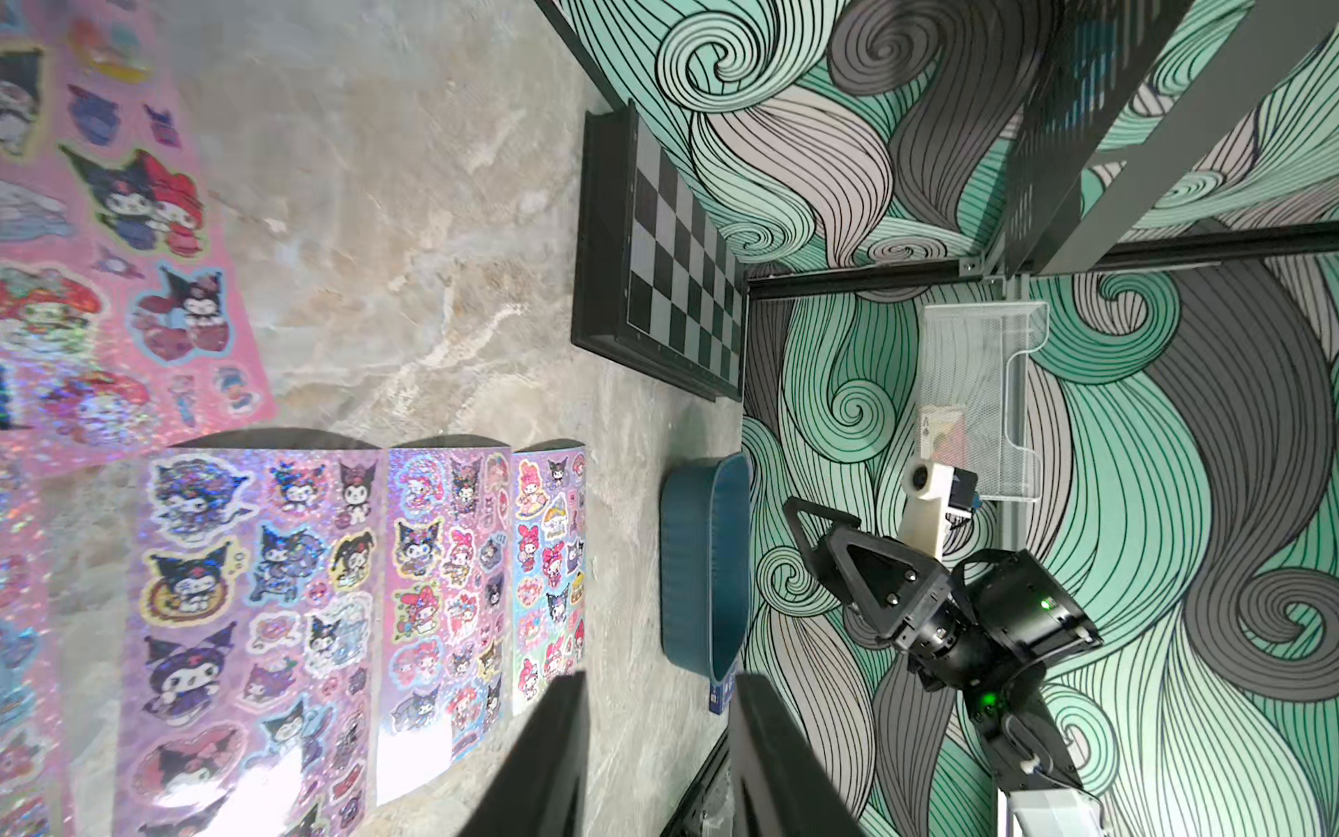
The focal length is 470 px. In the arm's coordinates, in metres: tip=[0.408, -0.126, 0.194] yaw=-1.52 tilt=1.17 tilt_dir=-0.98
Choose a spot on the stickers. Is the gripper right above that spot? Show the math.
Stickers: pixel (253, 616)
Where the gripper would land: (220, 577)
Error right in the picture: about 0.010 m
Error up in the picture: about -0.017 m
Picture right, in the arm's axes = (cos(yaw), sin(yaw)) = (cos(-1.52), sin(-1.52)) = (0.051, -0.999)
Picture up, in the arm's axes = (-sin(yaw), cos(yaw)) = (0.999, 0.051)
Move = error right * picture right + error up * picture up = 0.010 * (0.051, -0.999) + (-0.017) * (0.999, 0.051) = (-0.016, -0.011) m
Goal = tip + move = (0.408, -0.126) + (-0.016, -0.011) = (0.392, -0.137) m
Distance to move = sqrt((-0.016)^2 + (-0.011)^2) = 0.019 m
Lined up (within 0.02 m)? 0.019 < 0.02, so yes
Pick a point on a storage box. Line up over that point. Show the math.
Storage box: pixel (690, 564)
Where the gripper would land: (220, 577)
Error right in the picture: about 0.385 m
Error up in the picture: about -0.078 m (as if seen from straight overhead; perspective puts the point's pixel above the landing spot)
Picture right, in the arm's axes = (cos(yaw), sin(yaw)) = (cos(-1.52), sin(-1.52)) = (0.051, -0.999)
Picture up, in the arm's axes = (-sin(yaw), cos(yaw)) = (0.999, 0.051)
Move = error right * picture right + error up * picture up = 0.385 * (0.051, -0.999) + (-0.078) * (0.999, 0.051) = (-0.058, -0.389) m
Goal = tip + move = (0.408, -0.126) + (-0.058, -0.389) = (0.350, -0.515) m
Distance to move = sqrt((-0.058)^2 + (-0.389)^2) = 0.393 m
Lined up before moving (within 0.02 m)? 0.393 >= 0.02, so no
